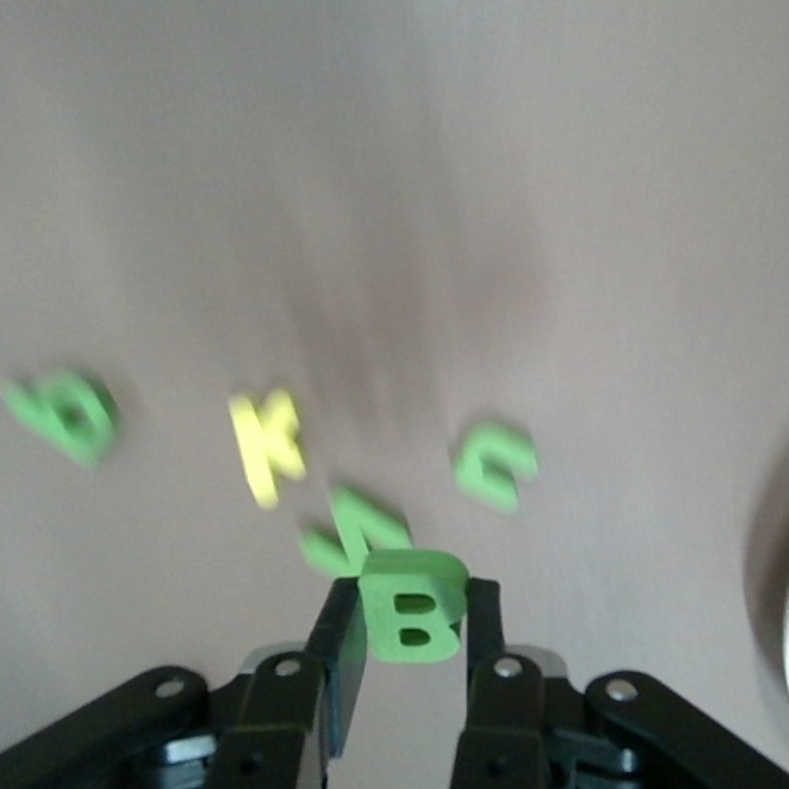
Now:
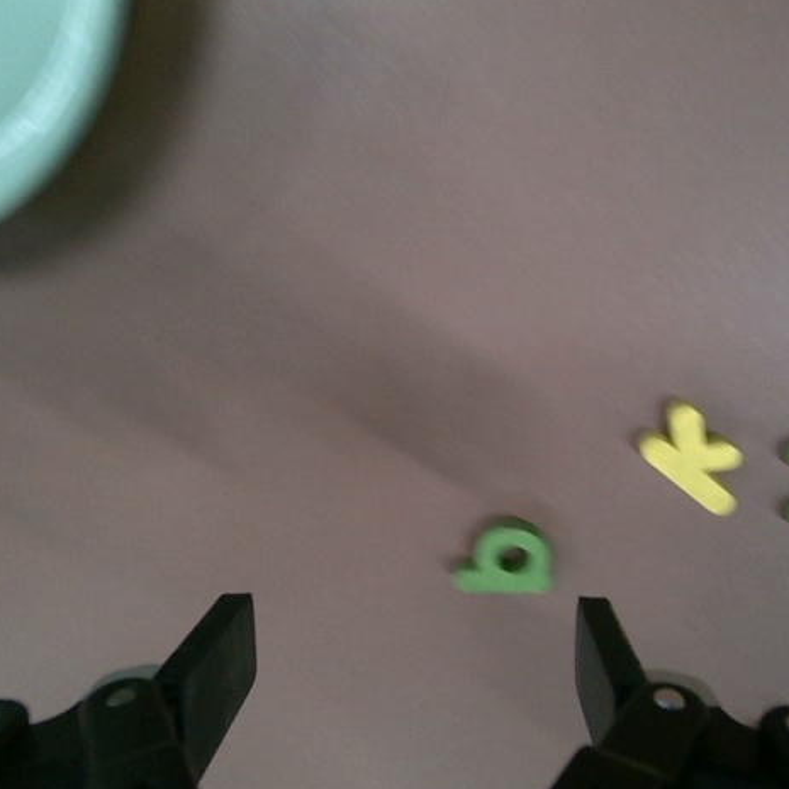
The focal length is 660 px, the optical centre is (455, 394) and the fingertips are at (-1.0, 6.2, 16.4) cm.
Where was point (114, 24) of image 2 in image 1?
out of view
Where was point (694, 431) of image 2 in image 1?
[283, 423]
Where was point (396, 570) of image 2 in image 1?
out of view
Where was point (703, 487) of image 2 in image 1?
[259, 472]
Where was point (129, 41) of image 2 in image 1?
out of view
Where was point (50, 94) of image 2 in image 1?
out of view
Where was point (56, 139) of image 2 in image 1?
out of view
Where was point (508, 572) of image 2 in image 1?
[60, 421]
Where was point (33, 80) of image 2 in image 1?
out of view
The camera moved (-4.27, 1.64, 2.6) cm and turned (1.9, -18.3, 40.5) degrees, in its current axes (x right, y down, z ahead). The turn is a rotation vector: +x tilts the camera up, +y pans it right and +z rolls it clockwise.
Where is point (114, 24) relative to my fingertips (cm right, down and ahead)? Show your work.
Match in image 1: out of view, so can't triangulate
Depth by eye ≈ 17.4 cm
Right of the camera ≈ -9.1 cm
Down from the camera ≈ -9.9 cm
From the fingertips = (right, down, depth) − fingertips = (-9.1, -9.9, 17.4) − (-1.0, 6.2, 16.4) = (-8.1, -16.1, 1.0) cm
Is that point where the fingertips would close? no
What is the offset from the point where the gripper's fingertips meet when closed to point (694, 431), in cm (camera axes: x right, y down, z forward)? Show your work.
Match in image 1: (283, 423)
Lens distortion: small
Without the rotation = (283, 423) rotated by (-1.9, 18.3, -40.5) degrees = (547, 474)
Disparity in x = 547 − 694 = -147 px
Pixels from centre = 547 − 455 = 92 px
Depth = (focal length × move right − pixels from centre × move ahead) ÷ disparity = (660 × (-4.27) − 92 × 2.6) ÷ (-147) = (-2818.2 − 239.2) ÷ (-147) = -3057.4 ÷ (-147) = 20.8 cm
Right of the camera = (x − centre x) × depth ÷ focal length = (694 − 455) × 20.8 ÷ 660 = 7.5 cm
Down from the camera = (y − centre y) × depth ÷ focal length = (431 − 394) × 20.8 ÷ 660 = 1.2 cm
From the fingertips = (right, down, depth) − fingertips = (7.5, 1.2, 20.8) − (-1.0, 6.2, 16.4) = (8.5, -5.0, 4.4) cm
Is that point where the fingertips would close? no
